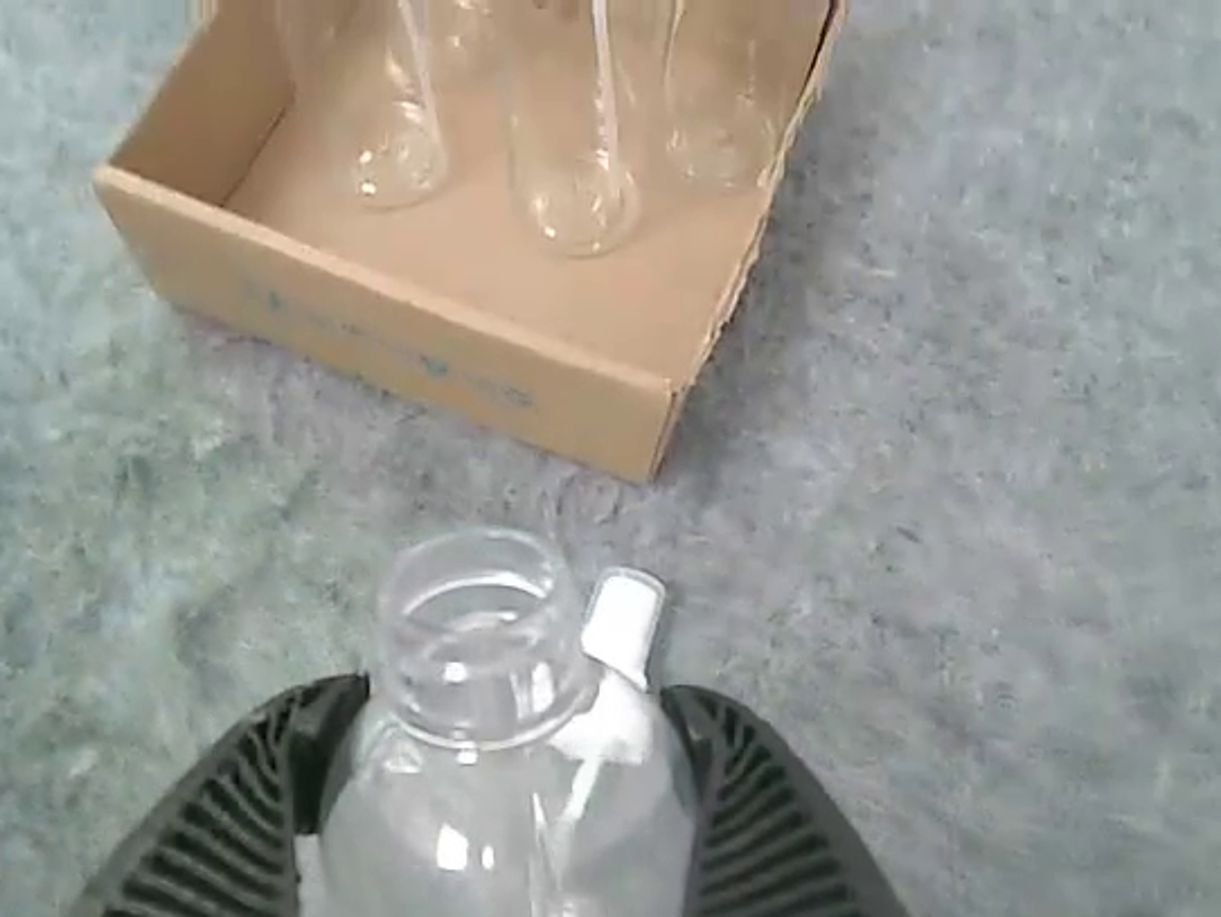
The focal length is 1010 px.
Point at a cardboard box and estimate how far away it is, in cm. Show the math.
Position in the image: (422, 370)
Endpoints: (190, 42), (758, 248)
Size in the image = sqrt((758 - 190)**2 + (248 - 42)**2) = 604 px
Physical size ~ 16.5 cm
Depth = focal length * physical size / size in the image = 1010 * 16.5 / 604 = 27.6 cm
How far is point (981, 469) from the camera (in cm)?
28.6
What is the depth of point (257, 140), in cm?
32.1
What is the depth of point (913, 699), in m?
0.259
